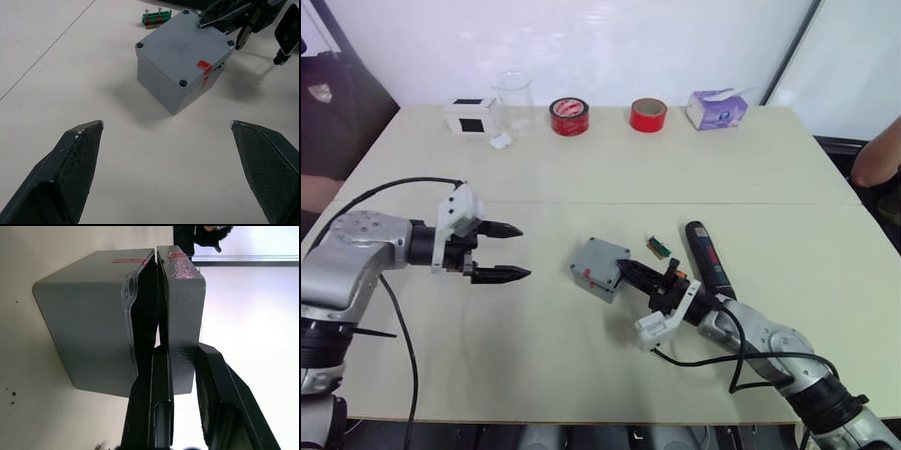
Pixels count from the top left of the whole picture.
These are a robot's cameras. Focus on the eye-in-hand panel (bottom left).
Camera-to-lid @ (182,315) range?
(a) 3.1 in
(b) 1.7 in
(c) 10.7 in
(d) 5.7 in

(a) 3.1 in

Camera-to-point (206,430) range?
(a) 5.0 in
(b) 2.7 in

(b) 2.7 in

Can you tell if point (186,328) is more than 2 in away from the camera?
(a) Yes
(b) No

(a) Yes

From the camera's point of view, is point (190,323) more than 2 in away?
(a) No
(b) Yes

(b) Yes

